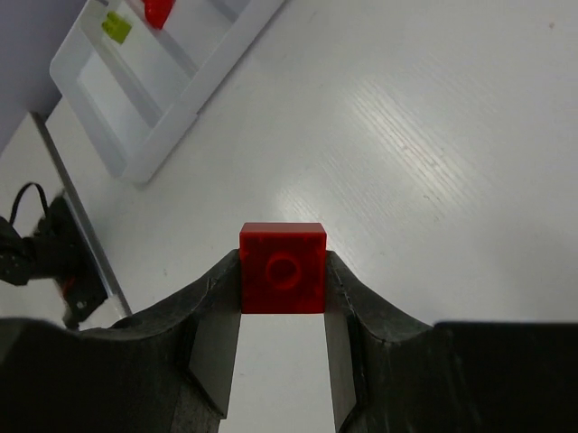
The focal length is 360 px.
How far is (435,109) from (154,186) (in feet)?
1.19

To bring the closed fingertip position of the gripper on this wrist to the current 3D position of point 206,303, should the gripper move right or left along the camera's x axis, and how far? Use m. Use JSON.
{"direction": "left", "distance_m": 0.017}

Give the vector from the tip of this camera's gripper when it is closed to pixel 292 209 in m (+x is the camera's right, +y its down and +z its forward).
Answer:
(0.001, -0.024, 0.232)

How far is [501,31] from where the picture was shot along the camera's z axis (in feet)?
0.99

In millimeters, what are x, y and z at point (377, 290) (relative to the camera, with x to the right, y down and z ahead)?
(77, 71, 333)

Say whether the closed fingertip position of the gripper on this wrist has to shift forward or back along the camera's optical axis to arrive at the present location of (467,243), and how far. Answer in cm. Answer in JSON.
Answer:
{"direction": "forward", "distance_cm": 15.2}

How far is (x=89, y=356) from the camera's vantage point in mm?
44

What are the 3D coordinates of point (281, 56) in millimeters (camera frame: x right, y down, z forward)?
(-17, -181, 404)

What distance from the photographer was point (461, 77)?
314 mm

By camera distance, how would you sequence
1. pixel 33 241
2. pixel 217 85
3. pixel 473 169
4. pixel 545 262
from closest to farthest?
pixel 545 262 < pixel 473 169 < pixel 217 85 < pixel 33 241

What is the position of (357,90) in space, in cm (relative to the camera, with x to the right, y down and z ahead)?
(6.2, -12.6, 35.9)

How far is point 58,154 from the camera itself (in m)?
0.60

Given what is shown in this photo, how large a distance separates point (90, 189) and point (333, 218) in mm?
405

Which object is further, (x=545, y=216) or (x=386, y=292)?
(x=386, y=292)

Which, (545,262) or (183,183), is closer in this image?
(545,262)

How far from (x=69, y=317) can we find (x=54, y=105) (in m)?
0.39

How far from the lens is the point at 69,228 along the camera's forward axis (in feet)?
1.78

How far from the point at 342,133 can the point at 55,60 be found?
18.93 inches

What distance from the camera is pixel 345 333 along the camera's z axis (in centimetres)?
7.4

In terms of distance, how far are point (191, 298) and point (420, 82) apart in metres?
0.31

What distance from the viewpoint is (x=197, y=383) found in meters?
0.08

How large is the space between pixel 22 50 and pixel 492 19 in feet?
2.18

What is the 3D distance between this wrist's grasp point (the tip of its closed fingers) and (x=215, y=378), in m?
0.06

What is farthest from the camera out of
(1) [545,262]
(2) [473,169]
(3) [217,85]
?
(3) [217,85]

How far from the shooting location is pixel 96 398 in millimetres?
47

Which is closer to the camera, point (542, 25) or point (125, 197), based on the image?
point (542, 25)

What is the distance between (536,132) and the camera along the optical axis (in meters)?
0.28
